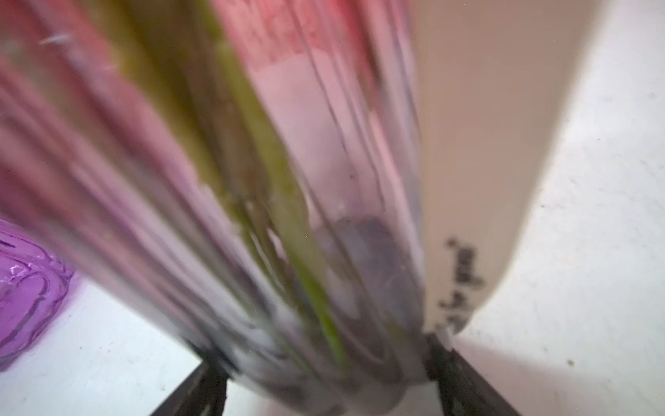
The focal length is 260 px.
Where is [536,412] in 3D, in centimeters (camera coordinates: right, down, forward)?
(6.5, 6.1, 8.5)

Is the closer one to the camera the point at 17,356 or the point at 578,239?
the point at 578,239

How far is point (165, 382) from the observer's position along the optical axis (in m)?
0.126

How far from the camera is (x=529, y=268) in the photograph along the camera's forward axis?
0.109 meters

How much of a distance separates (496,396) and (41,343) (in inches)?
10.05

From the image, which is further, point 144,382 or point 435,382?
point 144,382

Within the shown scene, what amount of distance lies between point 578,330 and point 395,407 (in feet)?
0.228

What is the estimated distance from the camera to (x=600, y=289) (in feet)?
0.322

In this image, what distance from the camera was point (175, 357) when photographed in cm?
13.3

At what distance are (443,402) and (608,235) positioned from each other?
0.298ft

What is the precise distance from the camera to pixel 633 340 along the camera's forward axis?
88 mm

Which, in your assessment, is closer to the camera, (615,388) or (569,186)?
(615,388)

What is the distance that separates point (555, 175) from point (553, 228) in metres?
0.029

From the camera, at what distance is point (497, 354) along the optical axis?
9.6 centimetres

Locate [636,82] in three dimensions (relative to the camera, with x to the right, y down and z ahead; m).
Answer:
(0.164, -0.063, 0.146)

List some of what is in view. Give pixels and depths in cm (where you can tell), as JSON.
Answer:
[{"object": "white tabletop", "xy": [617, 262], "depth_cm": 10.1}, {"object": "cream tag", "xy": [459, 205]}, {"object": "purple vase", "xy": [3, 295]}, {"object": "pink glass vase", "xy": [150, 160]}]

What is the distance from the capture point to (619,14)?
0.183 metres

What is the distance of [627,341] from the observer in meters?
0.088
